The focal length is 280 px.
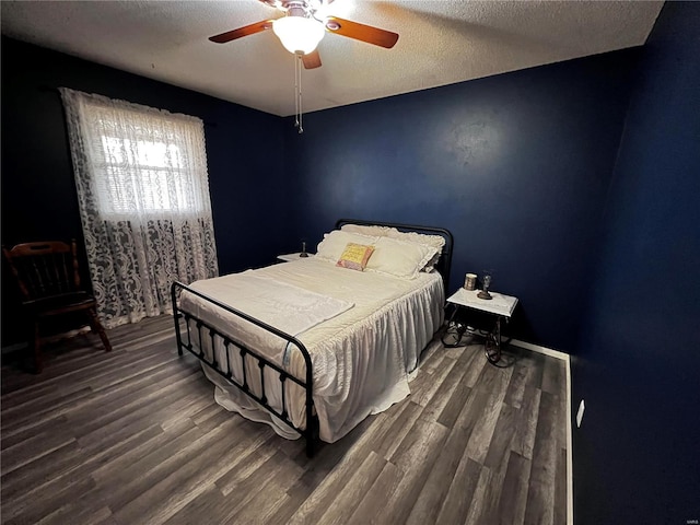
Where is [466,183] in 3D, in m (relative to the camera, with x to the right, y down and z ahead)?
(1.17, -0.80, 2.79)

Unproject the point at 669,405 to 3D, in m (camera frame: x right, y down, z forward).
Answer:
(0.78, 0.35, 0.68)

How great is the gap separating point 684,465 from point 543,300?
2.25 meters

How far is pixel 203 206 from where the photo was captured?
338 centimetres

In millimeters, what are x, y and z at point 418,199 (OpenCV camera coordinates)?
(774, -712, 3150)

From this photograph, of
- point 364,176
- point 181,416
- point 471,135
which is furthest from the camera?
point 364,176

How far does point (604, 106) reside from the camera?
82.9 inches

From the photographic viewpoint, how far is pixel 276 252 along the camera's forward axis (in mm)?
4527

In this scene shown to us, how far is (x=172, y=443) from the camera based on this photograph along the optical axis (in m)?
1.61

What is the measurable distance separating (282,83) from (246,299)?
224 cm

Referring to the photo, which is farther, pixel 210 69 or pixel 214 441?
pixel 210 69

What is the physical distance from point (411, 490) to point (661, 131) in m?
1.99

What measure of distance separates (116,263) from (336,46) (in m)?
2.87

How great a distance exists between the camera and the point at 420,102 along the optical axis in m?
2.95

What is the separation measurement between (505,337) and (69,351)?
406 centimetres

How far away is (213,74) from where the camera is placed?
2.67 metres

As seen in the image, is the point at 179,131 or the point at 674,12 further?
the point at 179,131

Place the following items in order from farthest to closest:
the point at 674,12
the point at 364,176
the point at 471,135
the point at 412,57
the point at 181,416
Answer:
1. the point at 364,176
2. the point at 471,135
3. the point at 412,57
4. the point at 181,416
5. the point at 674,12

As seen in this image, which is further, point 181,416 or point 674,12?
point 181,416

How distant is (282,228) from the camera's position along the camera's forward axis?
4.54 metres

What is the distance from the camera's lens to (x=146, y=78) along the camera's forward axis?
2.81 metres

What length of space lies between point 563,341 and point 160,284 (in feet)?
13.6

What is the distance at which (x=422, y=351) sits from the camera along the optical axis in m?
2.62
